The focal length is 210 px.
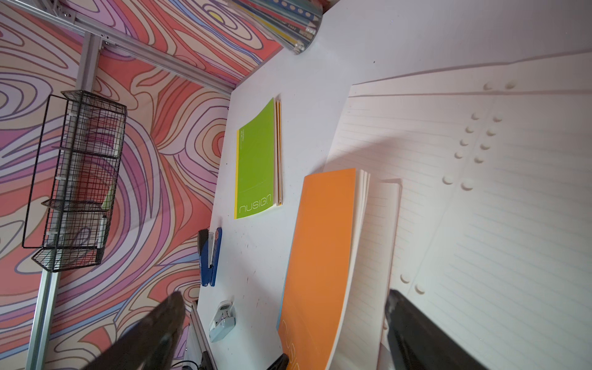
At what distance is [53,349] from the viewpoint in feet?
1.80

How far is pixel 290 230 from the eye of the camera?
0.34 meters

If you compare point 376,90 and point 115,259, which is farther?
point 115,259

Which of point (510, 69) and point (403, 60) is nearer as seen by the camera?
point (510, 69)

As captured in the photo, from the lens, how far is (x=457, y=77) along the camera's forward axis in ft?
0.59

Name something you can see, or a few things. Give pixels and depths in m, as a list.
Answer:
- blue stapler [210,256]: 0.586 m

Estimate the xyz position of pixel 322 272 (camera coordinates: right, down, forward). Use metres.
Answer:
(0.035, 0.081, 0.205)

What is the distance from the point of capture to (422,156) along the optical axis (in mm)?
191

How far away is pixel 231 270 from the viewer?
1.646 feet

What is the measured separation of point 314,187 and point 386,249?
9.8 centimetres

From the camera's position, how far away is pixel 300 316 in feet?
0.75

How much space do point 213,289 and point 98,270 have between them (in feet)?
1.12

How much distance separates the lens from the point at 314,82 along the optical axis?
34.8 cm

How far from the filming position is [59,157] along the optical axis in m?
0.52

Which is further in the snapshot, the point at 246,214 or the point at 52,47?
the point at 52,47

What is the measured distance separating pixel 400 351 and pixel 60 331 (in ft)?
2.84

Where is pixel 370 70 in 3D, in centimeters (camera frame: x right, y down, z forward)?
(10.4, -13.3, 25.8)

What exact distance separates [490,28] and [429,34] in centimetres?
5.0
